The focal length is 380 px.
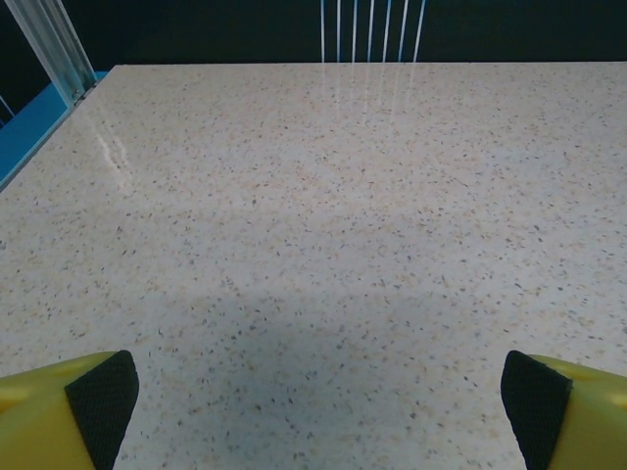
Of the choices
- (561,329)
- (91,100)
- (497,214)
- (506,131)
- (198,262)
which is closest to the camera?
(561,329)

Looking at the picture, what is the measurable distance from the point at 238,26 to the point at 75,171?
0.25 metres

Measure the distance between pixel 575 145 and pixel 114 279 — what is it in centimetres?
39.3

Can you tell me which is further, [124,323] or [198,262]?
[198,262]

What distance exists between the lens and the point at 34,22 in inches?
16.85

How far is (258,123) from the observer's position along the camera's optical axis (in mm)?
377

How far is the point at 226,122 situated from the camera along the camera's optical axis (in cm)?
38.0

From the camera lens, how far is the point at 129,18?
1.465 ft

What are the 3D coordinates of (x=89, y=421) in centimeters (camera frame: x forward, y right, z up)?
(7.7, -4.6, -3.8)

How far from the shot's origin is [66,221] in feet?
0.97

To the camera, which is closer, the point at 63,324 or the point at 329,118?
the point at 63,324

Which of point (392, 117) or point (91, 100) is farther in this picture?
point (91, 100)

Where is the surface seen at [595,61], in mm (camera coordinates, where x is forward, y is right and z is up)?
(445, 332, 204)

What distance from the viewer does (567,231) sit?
0.27 meters

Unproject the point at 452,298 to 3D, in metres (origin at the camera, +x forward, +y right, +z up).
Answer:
(0.238, 0.087, -0.040)

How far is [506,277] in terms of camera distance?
0.808ft

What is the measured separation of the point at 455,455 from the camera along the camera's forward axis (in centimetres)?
18.0

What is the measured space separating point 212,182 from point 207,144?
0.188 feet

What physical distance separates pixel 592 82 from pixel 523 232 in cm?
26.2

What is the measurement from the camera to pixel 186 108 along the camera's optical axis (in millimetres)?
404

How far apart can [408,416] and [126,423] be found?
145mm

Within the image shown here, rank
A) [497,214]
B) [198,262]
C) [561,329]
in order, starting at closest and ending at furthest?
[561,329] < [198,262] < [497,214]

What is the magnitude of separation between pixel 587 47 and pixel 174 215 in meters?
0.49
